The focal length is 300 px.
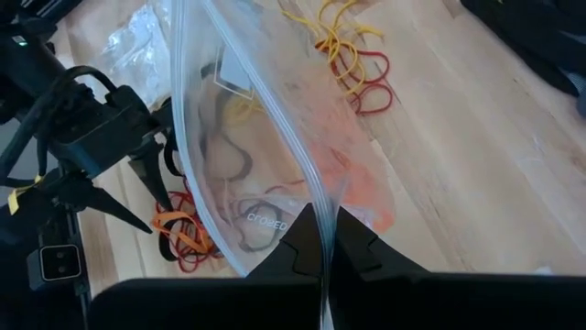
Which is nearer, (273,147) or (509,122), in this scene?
(509,122)

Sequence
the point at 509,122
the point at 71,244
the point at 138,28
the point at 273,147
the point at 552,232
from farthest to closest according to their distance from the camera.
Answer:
1. the point at 138,28
2. the point at 71,244
3. the point at 273,147
4. the point at 509,122
5. the point at 552,232

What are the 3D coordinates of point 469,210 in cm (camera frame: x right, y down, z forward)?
(15.3, 3.9, 25.3)

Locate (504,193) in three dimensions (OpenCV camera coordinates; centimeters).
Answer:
(17.8, 2.4, 24.6)

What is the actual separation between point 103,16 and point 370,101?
0.464 meters

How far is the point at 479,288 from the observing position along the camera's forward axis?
0.034 metres

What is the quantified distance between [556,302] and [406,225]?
248 millimetres

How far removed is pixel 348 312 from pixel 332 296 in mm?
13

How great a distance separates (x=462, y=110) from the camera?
26.9 centimetres

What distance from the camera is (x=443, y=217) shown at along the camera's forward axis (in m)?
0.258

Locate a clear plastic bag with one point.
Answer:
(265, 137)

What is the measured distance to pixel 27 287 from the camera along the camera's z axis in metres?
0.384

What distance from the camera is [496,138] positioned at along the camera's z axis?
255 millimetres

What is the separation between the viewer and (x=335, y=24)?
0.330 meters

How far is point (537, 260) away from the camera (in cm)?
23.0

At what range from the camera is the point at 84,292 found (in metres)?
0.387

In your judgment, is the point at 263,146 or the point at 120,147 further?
the point at 263,146

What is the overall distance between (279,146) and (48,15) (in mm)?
518
